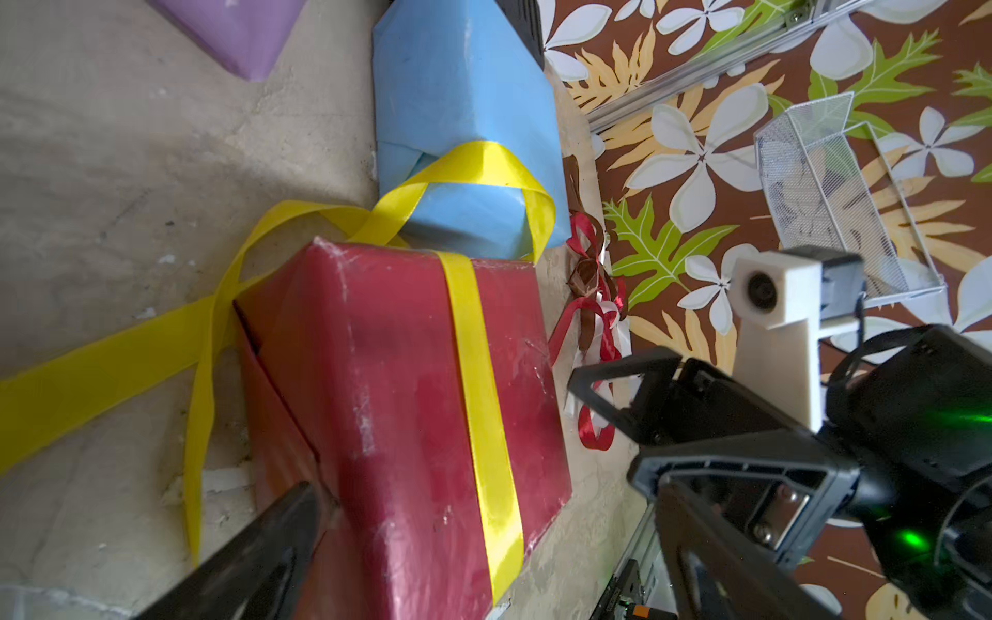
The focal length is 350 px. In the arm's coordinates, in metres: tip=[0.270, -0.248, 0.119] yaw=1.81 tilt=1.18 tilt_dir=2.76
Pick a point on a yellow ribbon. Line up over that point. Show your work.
Yellow ribbon: at (170, 343)
Where the gripper would land: (421, 497)
Offset right in the picture ≈ -0.056 m
Offset up in the picture ≈ 0.048 m
Picture right, in the arm's axes = (cos(yaw), sin(yaw)) = (cos(1.81), sin(1.81)) = (-0.237, 0.972)
Picture up, in the arm's axes = (-sin(yaw), cos(yaw)) = (-0.972, -0.237)
Move = offset right · picture right + offset up · picture up = -0.056 · (-0.237, 0.972) + 0.048 · (-0.972, -0.237) = (-0.033, -0.066) m
Goal = tip + move = (0.270, -0.248) + (-0.033, -0.066) = (0.237, -0.314) m
Distance to move = √((-0.033)² + (-0.066)²) = 0.074 m
Lined up before the move (within 0.02 m)? 0.074 ≥ 0.02, so no
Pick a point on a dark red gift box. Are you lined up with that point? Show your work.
Dark red gift box: at (346, 345)
Where the gripper would land: (421, 497)
Offset right in the picture ≈ -0.034 m
Offset up in the picture ≈ 0.039 m
Picture right, in the arm's axes = (cos(yaw), sin(yaw)) = (cos(1.81), sin(1.81)) = (-0.237, 0.972)
Picture up, in the arm's axes = (-sin(yaw), cos(yaw)) = (-0.972, -0.237)
Move = offset right · picture right + offset up · picture up = -0.034 · (-0.237, 0.972) + 0.039 · (-0.972, -0.237) = (-0.030, -0.042) m
Goal = tip + move = (0.270, -0.248) + (-0.030, -0.042) = (0.240, -0.290) m
Distance to move = √((-0.030)² + (-0.042)²) = 0.052 m
Lined up (within 0.02 m)? 0.052 ≥ 0.02, so no
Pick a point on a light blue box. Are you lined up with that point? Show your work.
Light blue box: at (463, 87)
Where the gripper would land: (421, 497)
Offset right in the picture ≈ 0.009 m
Offset up in the picture ≈ 0.181 m
Picture right, in the arm's axes = (cos(yaw), sin(yaw)) = (cos(1.81), sin(1.81)) = (-0.237, 0.972)
Picture up, in the arm's axes = (-sin(yaw), cos(yaw)) = (-0.972, -0.237)
Move = offset right · picture right + offset up · picture up = 0.009 · (-0.237, 0.972) + 0.181 · (-0.972, -0.237) = (-0.178, -0.034) m
Goal = tip + move = (0.270, -0.248) + (-0.178, -0.034) = (0.092, -0.282) m
Distance to move = √((-0.178)² + (-0.034)²) = 0.181 m
Lined up (within 0.02 m)? 0.181 ≥ 0.02, so no
